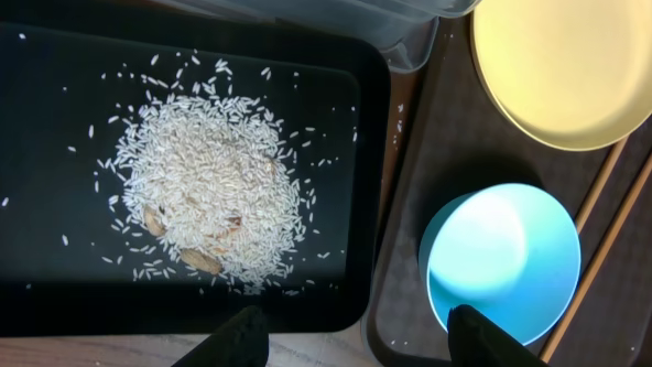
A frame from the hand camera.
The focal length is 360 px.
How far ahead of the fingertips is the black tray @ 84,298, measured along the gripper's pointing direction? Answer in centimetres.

11 cm.

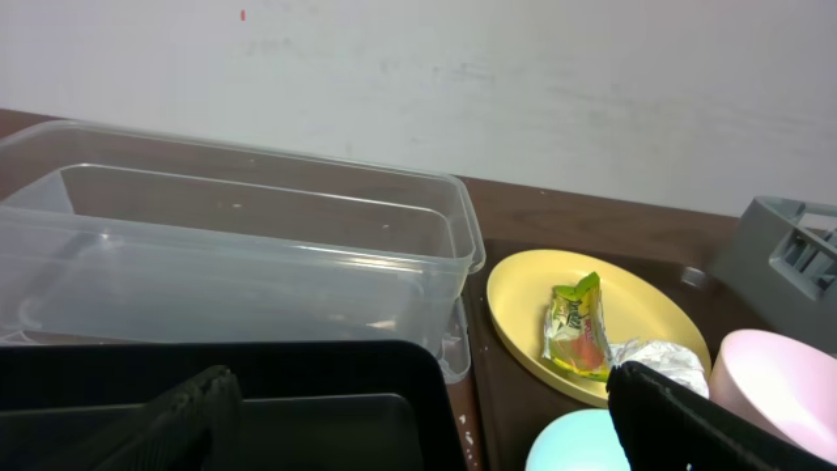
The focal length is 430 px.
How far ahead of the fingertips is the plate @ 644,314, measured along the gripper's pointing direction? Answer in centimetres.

25 cm.

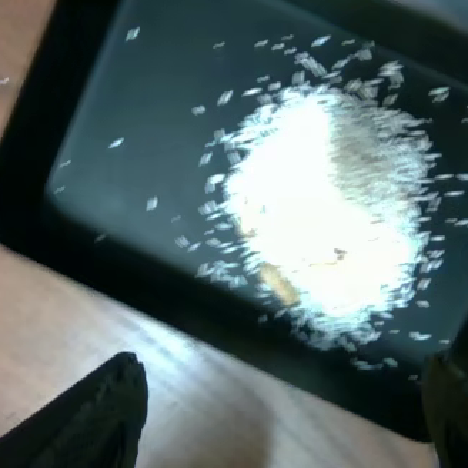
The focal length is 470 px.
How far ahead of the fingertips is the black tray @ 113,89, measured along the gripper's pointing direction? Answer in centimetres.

19 cm.

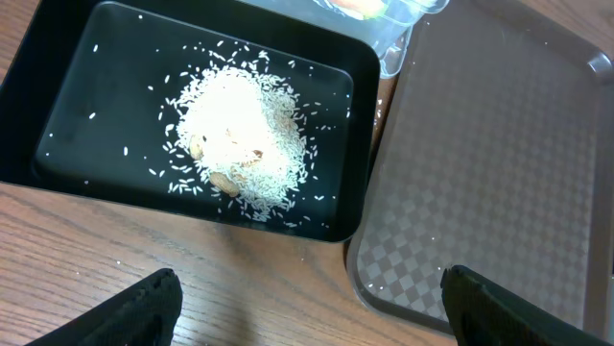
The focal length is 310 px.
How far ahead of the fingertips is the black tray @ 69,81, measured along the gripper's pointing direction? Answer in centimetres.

19 cm.

